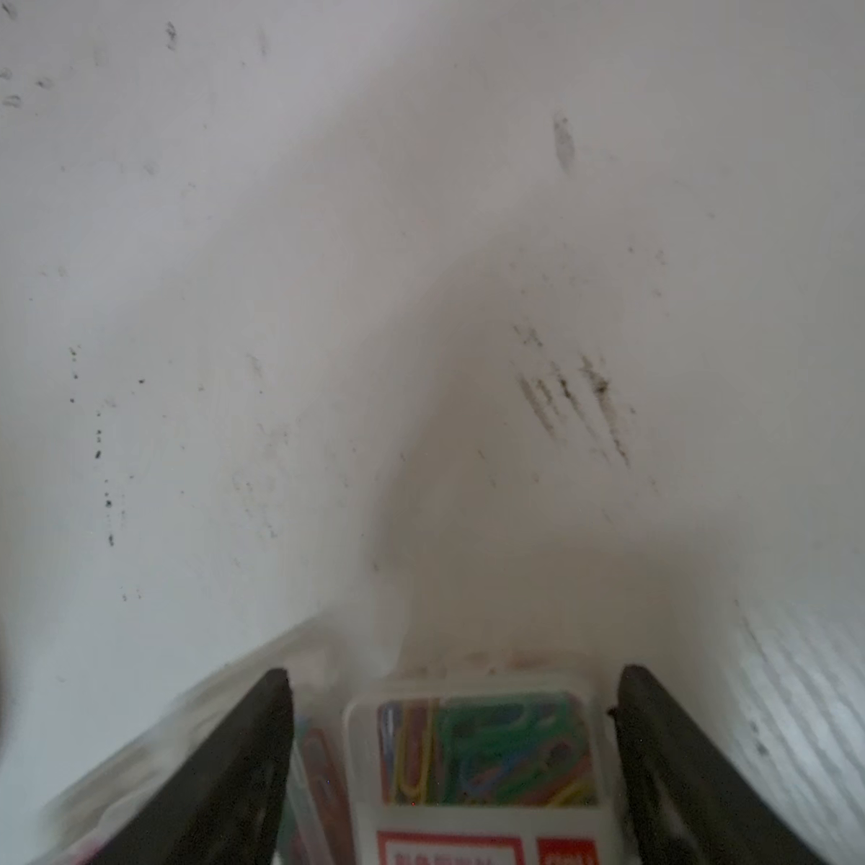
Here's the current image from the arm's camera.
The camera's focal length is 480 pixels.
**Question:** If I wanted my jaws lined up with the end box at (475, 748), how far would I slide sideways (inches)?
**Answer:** About 0.2 in right.

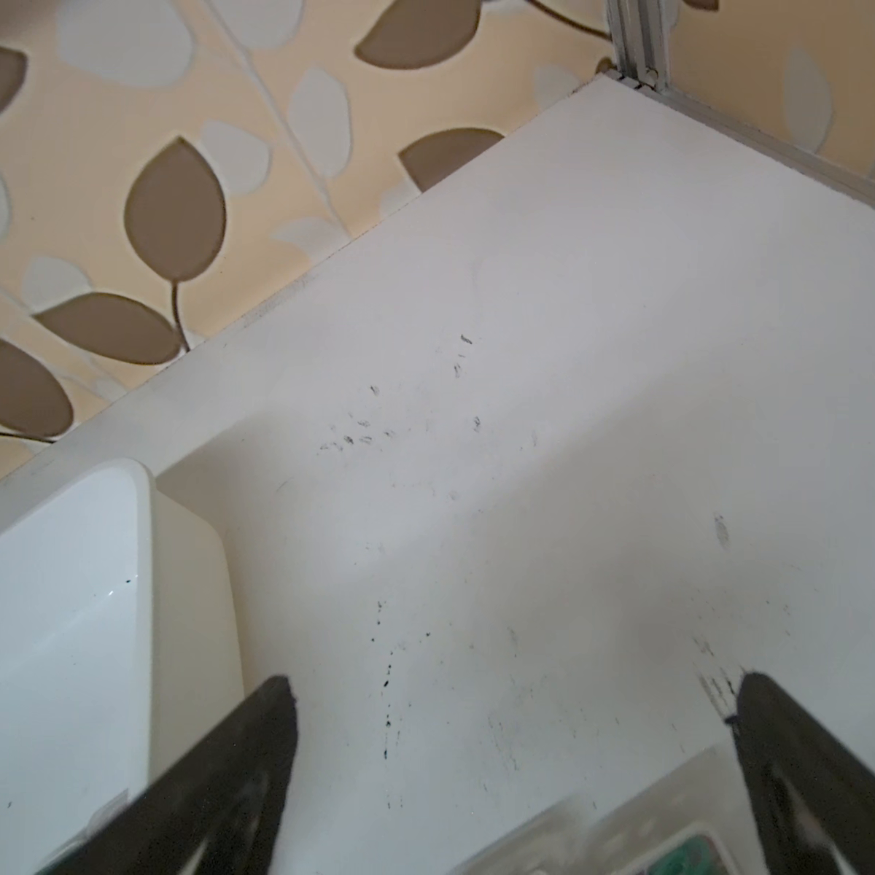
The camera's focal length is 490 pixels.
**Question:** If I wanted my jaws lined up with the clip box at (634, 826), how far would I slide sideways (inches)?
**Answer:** About 1.6 in right.

